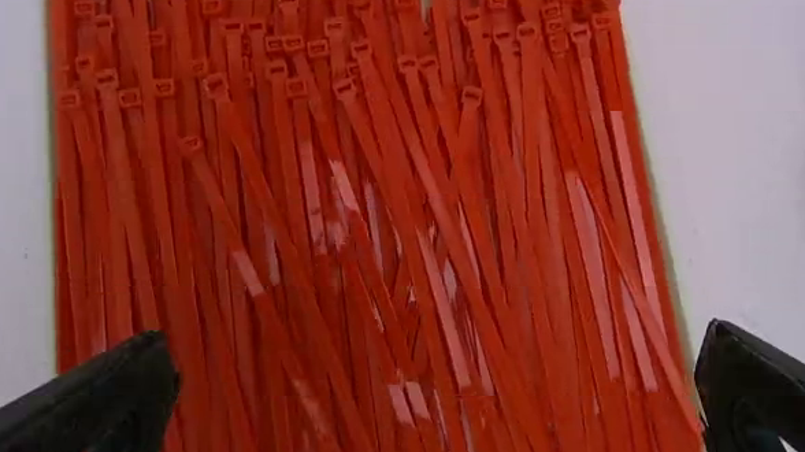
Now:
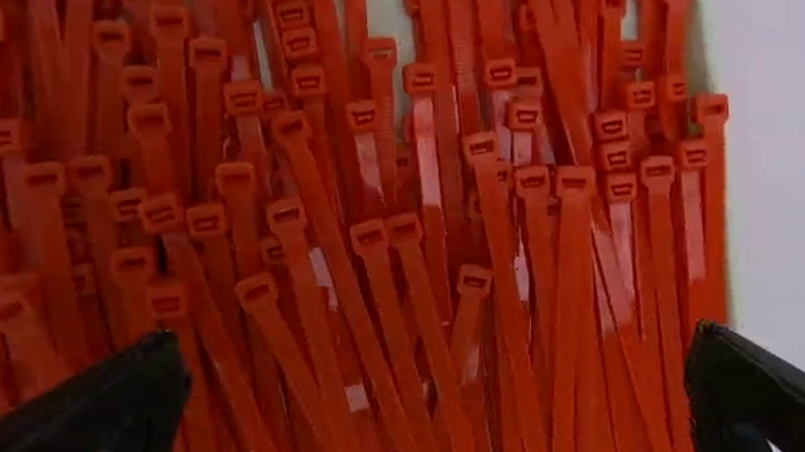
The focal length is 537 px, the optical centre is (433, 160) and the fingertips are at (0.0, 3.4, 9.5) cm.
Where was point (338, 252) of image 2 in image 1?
[390, 73]
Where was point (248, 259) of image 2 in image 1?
[340, 71]
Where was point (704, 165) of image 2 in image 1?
[608, 26]
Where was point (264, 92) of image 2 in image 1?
out of view
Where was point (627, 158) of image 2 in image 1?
[561, 26]
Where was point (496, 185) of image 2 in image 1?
[482, 40]
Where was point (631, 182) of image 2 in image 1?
[565, 40]
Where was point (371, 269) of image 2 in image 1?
[409, 83]
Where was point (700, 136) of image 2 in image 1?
[604, 10]
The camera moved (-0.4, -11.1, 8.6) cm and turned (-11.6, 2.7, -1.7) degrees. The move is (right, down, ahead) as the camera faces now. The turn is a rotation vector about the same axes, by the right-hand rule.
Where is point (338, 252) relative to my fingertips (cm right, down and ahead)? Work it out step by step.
Match in image 1: (390, 73)
Lens distortion: small
Without the rotation = (390, 73) rotated by (11.6, -2.7, 1.7) degrees = (366, -47)
Disparity in y = -47 - 252 = -299 px
Pixels from centre = -47 - 160 = -207 px
Depth = (focal length × move down - pixels from centre × move ahead) / disparity = (537 × (-11.1) - (-207) × 8.6) / (-299) = (-5960.7 - (-1780.2)) / (-299) = -4180.5 / (-299) = 14.0 cm
Right of the camera = (x - centre x) × depth / focal length = (338 - 433) × 14.0 / 537 = -2.5 cm
Down from the camera = (y - centre y) × depth / focal length = (252 - 160) × 14.0 / 537 = 2.4 cm
Offset = (right, down, depth) - fingertips = (-2.5, 2.4, 14.0) - (0.0, 3.4, 9.5) = (-2.5, -1.0, 4.5) cm
Between the fingers? no
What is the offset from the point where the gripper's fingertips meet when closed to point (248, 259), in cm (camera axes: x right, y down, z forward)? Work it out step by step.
Match in image 1: (340, 71)
Lens distortion: small
Without the rotation = (340, 71) rotated by (11.6, -2.7, 1.7) degrees = (312, -51)
Disparity in y = -51 - 259 = -310 px
Pixels from centre = -51 - 160 = -211 px
Depth = (focal length × move down - pixels from centre × move ahead) / disparity = (537 × (-11.1) - (-211) × 8.6) / (-310) = (-5960.7 - (-1814.6)) / (-310) = -4146.1 / (-310) = 13.4 cm
Right of the camera = (x - centre x) × depth / focal length = (248 - 433) × 13.4 / 537 = -4.6 cm
Down from the camera = (y - centre y) × depth / focal length = (259 - 160) × 13.4 / 537 = 2.5 cm
Offset = (right, down, depth) - fingertips = (-4.6, 2.5, 13.4) - (0.0, 3.4, 9.5) = (-4.6, -0.9, 3.9) cm
Between the fingers? no
